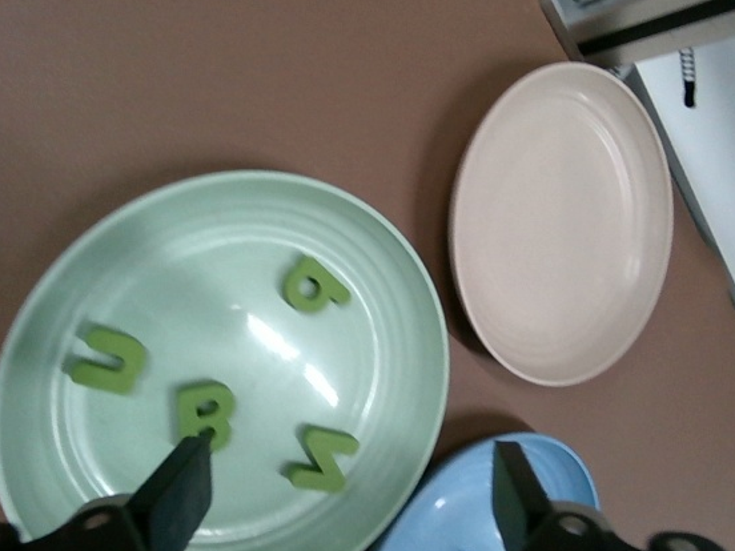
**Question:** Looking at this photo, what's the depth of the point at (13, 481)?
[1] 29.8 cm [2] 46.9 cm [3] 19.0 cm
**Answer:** [3]

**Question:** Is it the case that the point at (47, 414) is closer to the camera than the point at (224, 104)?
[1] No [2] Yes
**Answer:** [2]

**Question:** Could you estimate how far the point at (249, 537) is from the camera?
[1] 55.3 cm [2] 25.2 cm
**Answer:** [2]

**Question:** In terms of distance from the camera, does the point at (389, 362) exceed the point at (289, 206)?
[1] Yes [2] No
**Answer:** [1]

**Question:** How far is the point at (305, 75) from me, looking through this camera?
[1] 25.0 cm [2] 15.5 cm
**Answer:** [1]

